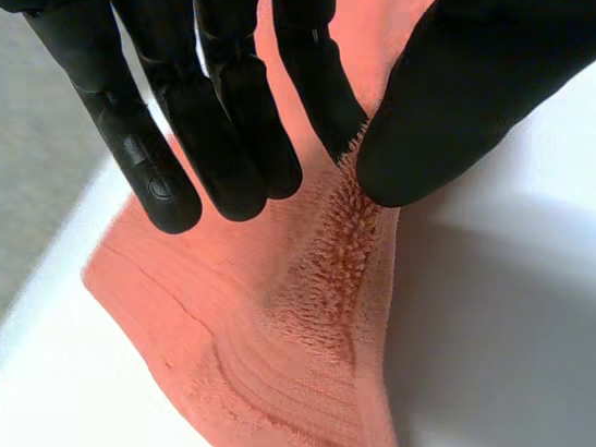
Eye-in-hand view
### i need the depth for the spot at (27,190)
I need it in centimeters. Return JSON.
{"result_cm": 60.7}

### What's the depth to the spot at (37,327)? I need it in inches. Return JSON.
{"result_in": 18.8}

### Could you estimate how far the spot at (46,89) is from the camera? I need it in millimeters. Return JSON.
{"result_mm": 594}

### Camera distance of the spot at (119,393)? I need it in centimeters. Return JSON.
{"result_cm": 27.9}

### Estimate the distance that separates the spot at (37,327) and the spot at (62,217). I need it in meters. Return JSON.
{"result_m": 0.217}

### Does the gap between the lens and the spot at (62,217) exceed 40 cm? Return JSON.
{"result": true}

